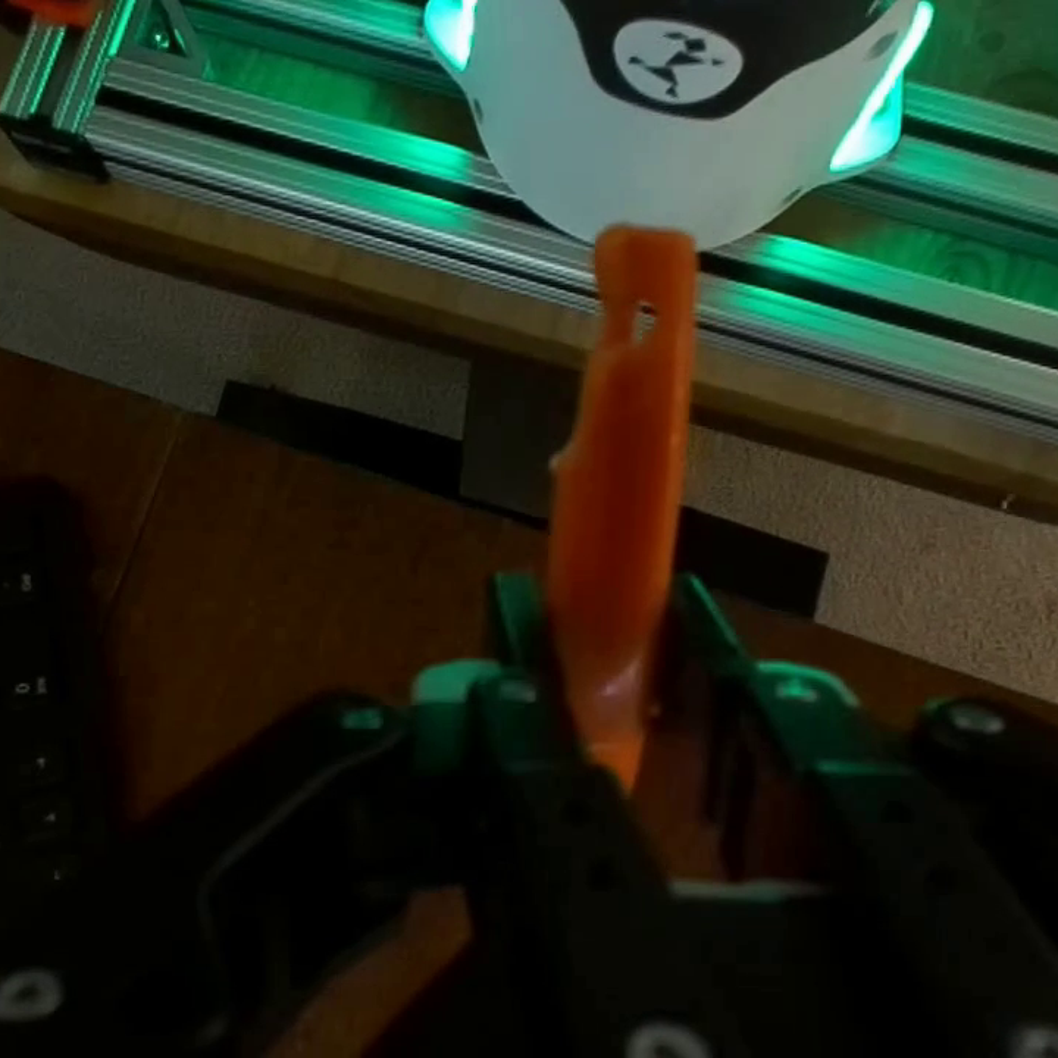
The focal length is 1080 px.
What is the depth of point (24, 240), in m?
1.222
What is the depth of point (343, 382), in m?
1.178
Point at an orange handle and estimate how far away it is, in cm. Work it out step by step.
Location: (622, 460)
Opposite edges: (555, 500), (677, 512)
Apparent size = sqrt((677 - 555)**2 + (512 - 500)**2) = 123 px
Actual size ~ 1.7 cm
Depth = focal length * actual size / apparent size = 1080 * 1.7 / 123 = 14.9 cm
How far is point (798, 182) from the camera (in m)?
0.394
